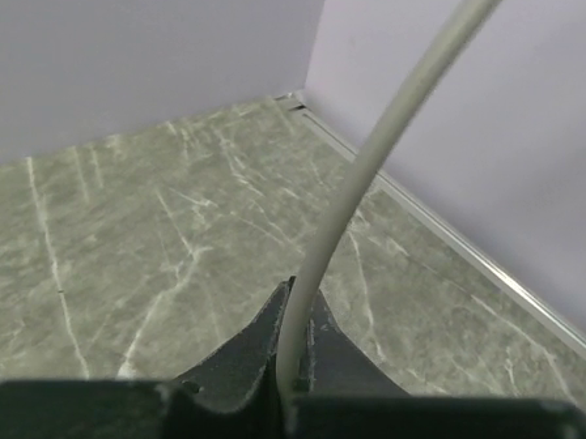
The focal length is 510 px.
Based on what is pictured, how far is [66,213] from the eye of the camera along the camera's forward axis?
49.9 cm

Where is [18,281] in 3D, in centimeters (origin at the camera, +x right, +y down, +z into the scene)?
(-22.8, 5.2, 43.6)

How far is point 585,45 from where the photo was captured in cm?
47.5

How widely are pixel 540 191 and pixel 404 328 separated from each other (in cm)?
22.9

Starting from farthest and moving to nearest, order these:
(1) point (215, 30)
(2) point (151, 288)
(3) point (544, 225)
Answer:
(1) point (215, 30) → (3) point (544, 225) → (2) point (151, 288)

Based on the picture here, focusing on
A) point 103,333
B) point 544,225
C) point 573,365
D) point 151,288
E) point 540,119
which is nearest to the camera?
point 103,333

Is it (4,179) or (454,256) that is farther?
(454,256)

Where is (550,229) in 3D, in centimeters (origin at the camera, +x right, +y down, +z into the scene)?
(29.2, 1.1, 56.4)

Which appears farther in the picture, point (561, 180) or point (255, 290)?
point (561, 180)

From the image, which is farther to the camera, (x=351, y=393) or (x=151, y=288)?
(x=151, y=288)

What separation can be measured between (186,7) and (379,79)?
0.258 m

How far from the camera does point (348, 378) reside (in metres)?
0.081

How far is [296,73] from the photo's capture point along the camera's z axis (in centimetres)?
75.0

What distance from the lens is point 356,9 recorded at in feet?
2.165

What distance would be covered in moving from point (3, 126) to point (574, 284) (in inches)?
24.60

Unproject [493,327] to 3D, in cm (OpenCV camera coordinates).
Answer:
(20.6, 11.0, 50.9)

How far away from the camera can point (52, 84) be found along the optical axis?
516 mm

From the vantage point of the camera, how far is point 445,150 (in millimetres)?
633

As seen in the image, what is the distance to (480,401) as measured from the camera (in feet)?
0.111

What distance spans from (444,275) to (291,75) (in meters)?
0.372

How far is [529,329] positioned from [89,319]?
42.4 cm

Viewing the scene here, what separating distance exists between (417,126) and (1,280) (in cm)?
48.7

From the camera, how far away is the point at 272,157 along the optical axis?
63.2 cm
